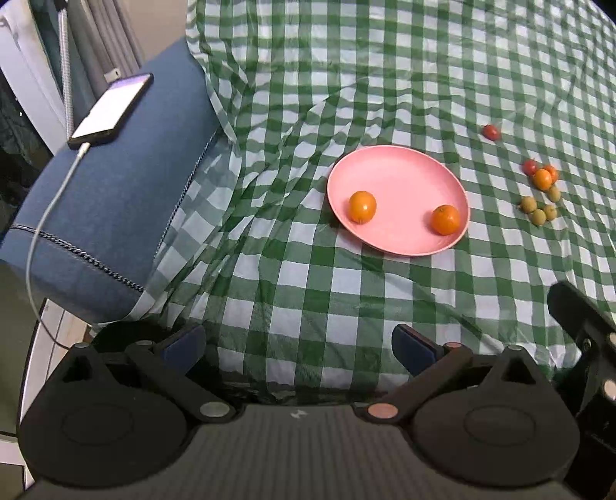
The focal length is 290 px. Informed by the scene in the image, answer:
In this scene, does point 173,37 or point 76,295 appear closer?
point 76,295

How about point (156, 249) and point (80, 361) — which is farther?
point (156, 249)

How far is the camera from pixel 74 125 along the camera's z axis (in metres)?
0.575

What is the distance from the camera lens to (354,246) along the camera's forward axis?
0.346 meters

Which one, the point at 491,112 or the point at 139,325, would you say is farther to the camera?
the point at 491,112

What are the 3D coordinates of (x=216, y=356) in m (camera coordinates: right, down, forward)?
(-0.093, 0.112, 0.295)

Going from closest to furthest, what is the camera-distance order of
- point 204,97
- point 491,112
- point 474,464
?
point 474,464 < point 204,97 < point 491,112

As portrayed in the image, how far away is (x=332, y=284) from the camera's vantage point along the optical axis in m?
0.323

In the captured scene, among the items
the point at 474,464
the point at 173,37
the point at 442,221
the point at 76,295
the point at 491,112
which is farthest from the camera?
the point at 173,37

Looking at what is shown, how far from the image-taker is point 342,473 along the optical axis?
0.040 metres

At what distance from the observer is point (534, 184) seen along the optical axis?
0.384 m

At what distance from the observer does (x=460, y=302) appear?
0.961 ft

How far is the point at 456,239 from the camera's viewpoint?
31.2cm

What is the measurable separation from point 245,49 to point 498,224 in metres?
0.559

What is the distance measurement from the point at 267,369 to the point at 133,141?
302 millimetres

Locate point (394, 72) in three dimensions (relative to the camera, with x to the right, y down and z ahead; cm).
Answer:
(20.4, -39.9, 50.5)

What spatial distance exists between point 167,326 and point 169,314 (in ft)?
0.049

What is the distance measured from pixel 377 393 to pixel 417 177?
1.000ft

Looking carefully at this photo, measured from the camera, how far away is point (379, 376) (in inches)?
10.65

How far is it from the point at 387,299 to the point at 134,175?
0.316m

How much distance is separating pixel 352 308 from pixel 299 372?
0.090m

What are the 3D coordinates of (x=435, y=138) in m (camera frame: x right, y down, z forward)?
(0.242, -0.212, 0.441)

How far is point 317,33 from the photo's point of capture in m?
0.470
